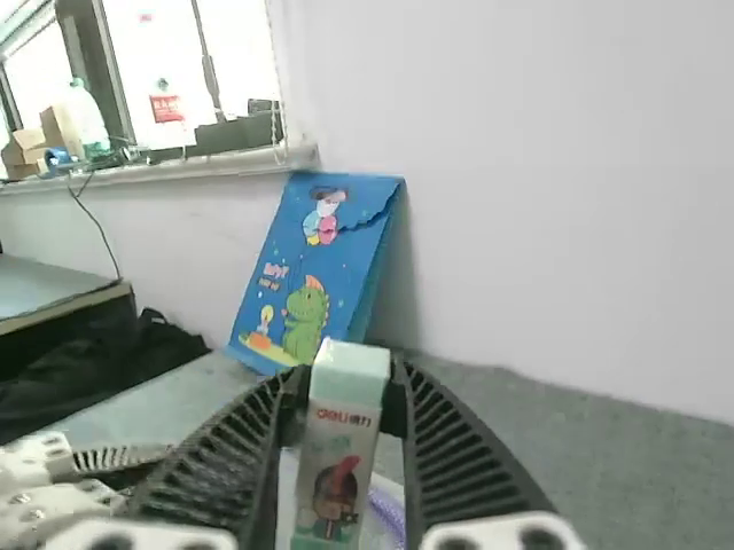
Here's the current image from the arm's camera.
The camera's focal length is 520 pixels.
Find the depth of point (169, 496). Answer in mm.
About 79 millimeters from the camera.

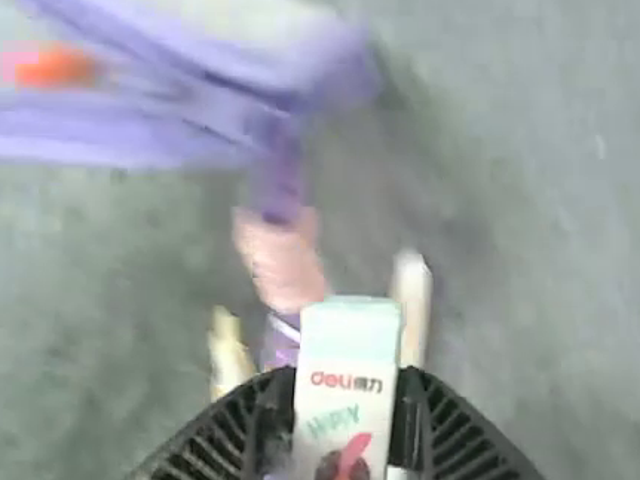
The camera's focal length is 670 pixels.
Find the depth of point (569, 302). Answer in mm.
About 257 millimeters from the camera.

